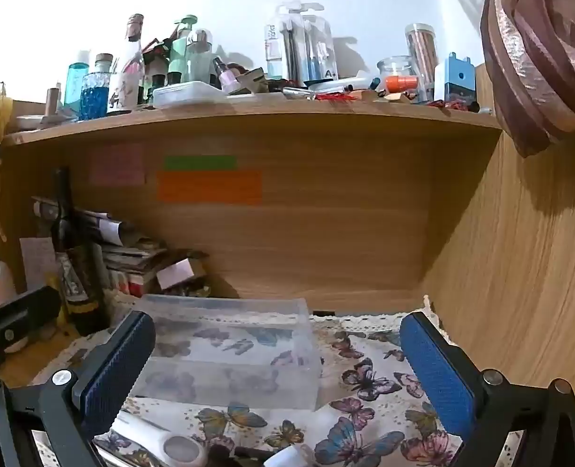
Question: camera to the spot at pixel (329, 197) distance pls
Use mm. No need to be exact.
Answer: 516 millimetres

Question: Less than 220 millimetres from the camera: is that where the spot at pixel (395, 50) is? Write 1 for yes and 0 for no.
Answer: 0

Question: Estimate the distance from the camera to the spot at pixel (115, 321). Use mm. No need to be exact.
Answer: 451 millimetres

Question: Using depth, how far is the spot at pixel (184, 420) from the spot at pixel (268, 162)? Use mm. No need to be exact.
Answer: 425 millimetres

Question: Between the spot at pixel (523, 263) and the spot at pixel (268, 162), how much farther out is the latter? Use mm. No need to be exact.
Answer: 271 millimetres

